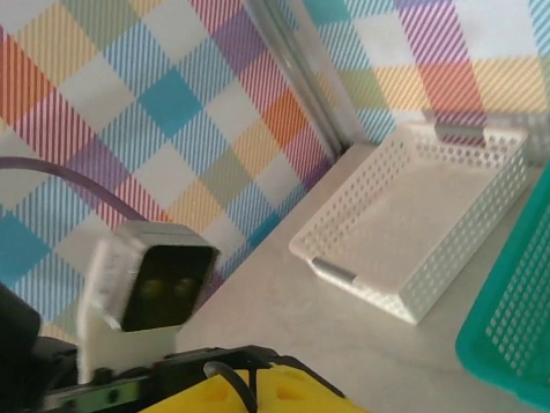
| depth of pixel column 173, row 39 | 74.6 centimeters |
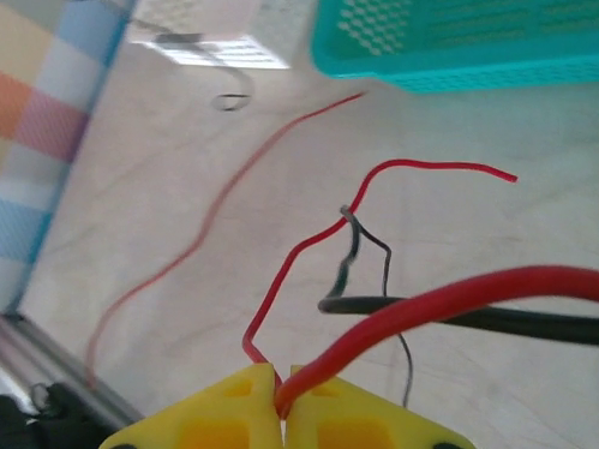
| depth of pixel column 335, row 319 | 40.4 centimeters |
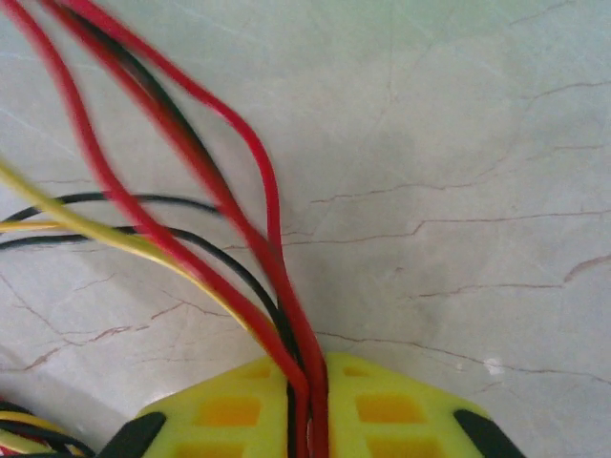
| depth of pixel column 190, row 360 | 9.7 centimeters |
